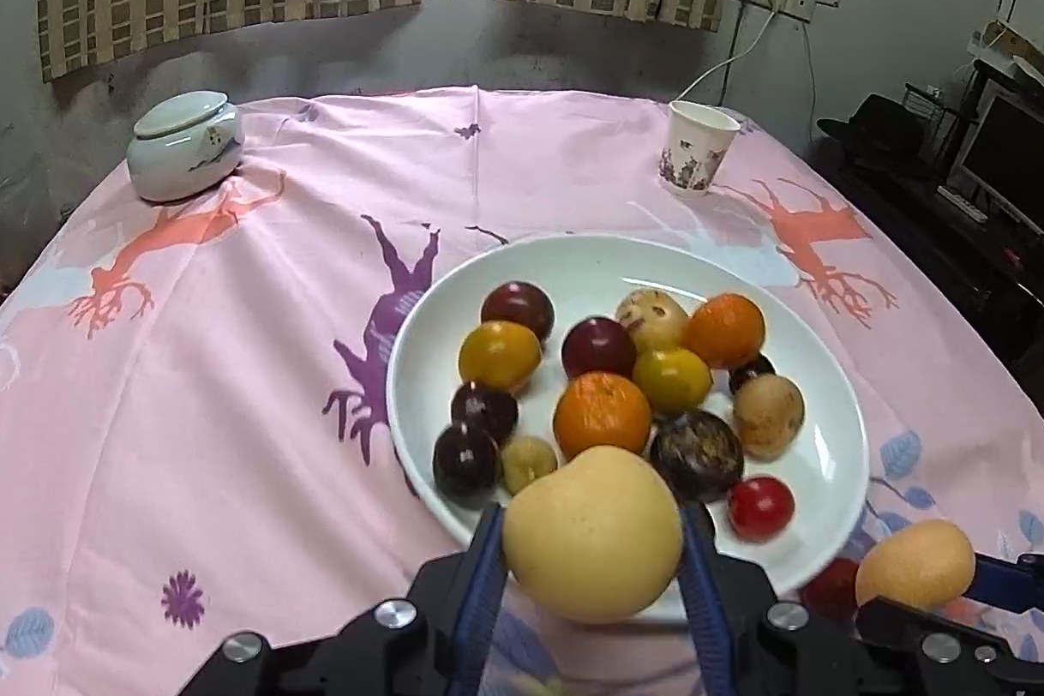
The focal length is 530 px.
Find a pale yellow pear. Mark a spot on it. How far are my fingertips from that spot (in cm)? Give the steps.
Where the fingertips would meet: pixel (588, 518), depth: about 13.1 cm
Pale yellow pear: pixel (595, 536), depth: about 9.8 cm
Ahead = object depth - fingertip depth = 9.8 - 13.1 = -3.3 cm
Right of the fingertips: about 0.1 cm
Down from the fingertips: about -0.5 cm
Straight-line distance = sqrt(ahead^2 + right^2 + down^2) = sqrt((-3.3)^2 + 0.1^2 + (-0.5)^2) = 3.3 cm
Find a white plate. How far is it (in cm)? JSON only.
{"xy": [835, 386], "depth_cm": 29.2}
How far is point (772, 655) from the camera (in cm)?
7.0
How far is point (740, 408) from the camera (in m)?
0.26
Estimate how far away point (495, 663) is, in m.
0.18
